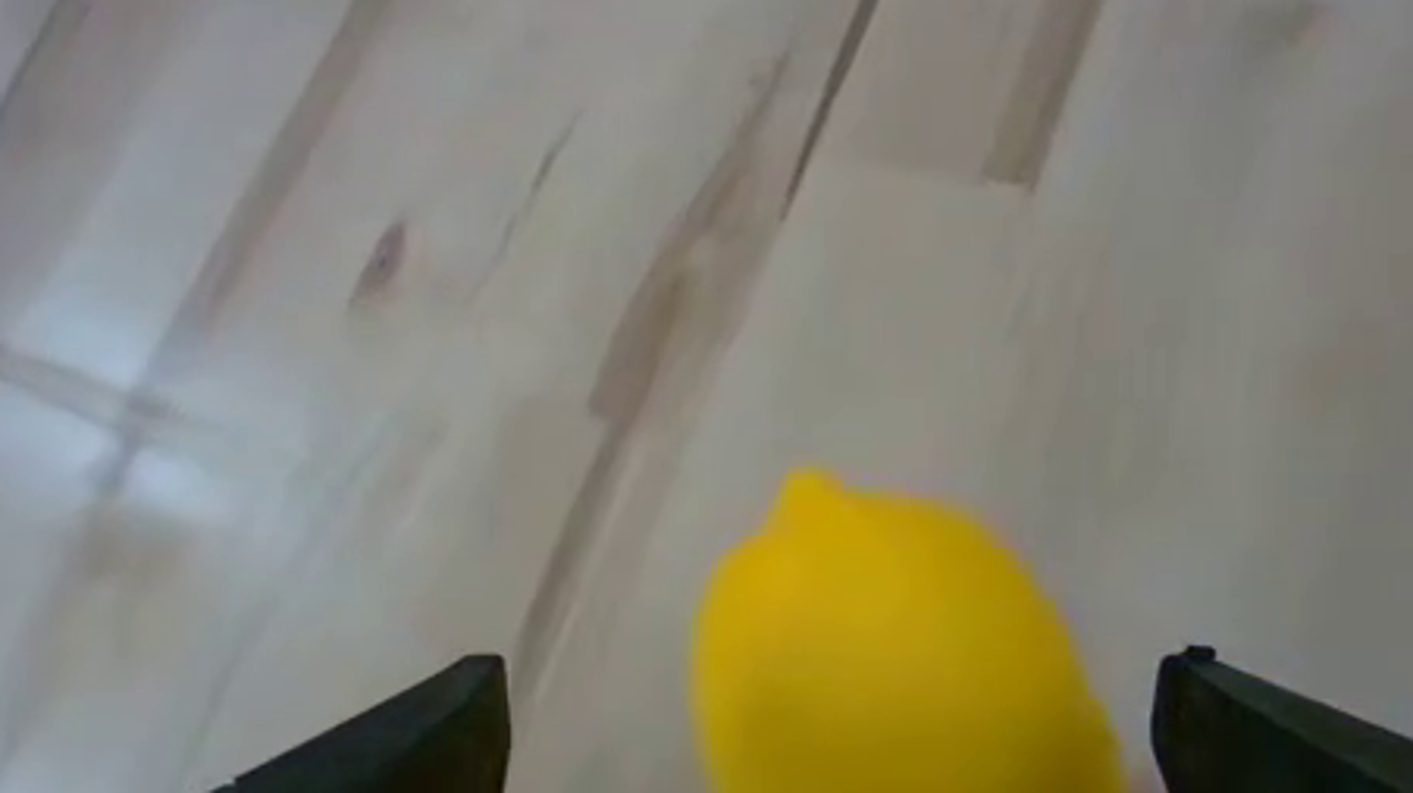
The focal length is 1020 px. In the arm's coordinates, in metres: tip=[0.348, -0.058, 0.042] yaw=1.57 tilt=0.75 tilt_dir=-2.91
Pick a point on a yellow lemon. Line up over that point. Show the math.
Yellow lemon: at (907, 741)
Where the gripper would land: (845, 708)
Gap right in the image ≈ 0.006 m
Gap up in the image ≈ -0.004 m
Image right, in the arm's axes = (cos(yaw), sin(yaw)) = (cos(1.57), sin(1.57)) = (0.001, 1.000)
Image up, in the arm's axes = (-sin(yaw), cos(yaw)) = (-1.000, 0.001)
Move = gap right · image right + gap up · image up = 0.006 · (0.001, 1.000) + (-0.004) · (-1.000, 0.001) = (0.004, 0.006) m
Goal = tip + move = (0.348, -0.058) + (0.004, 0.006) = (0.352, -0.052) m
Length of the move = √(0.004² + 0.006²) = 0.007 m
Lined up before moving (within 0.02 m)? 0.007 < 0.02, so yes
